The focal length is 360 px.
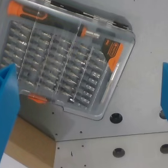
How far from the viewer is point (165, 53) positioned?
0.47 meters

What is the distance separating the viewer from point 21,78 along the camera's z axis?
1.554 feet

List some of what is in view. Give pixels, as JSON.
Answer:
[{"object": "clear plastic screwdriver bit case", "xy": [59, 61]}]

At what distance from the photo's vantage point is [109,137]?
0.53 m

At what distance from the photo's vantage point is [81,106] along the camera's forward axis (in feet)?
1.60

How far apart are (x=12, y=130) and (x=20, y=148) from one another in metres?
0.03

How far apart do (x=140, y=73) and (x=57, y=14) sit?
0.14 m

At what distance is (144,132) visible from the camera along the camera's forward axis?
0.53 m

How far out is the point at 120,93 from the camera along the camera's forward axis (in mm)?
502

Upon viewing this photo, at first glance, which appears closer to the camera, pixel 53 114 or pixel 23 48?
pixel 23 48

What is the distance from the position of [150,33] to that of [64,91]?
135 mm

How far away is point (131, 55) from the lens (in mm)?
475

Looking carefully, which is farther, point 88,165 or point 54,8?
point 88,165

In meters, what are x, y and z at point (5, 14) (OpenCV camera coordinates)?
(-0.094, -0.084, 0.436)

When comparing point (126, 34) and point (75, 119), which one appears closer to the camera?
point (126, 34)

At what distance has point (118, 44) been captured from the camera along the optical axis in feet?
1.45

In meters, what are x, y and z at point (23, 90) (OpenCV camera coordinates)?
(-0.079, 0.009, 0.481)

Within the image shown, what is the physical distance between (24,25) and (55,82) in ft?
0.27
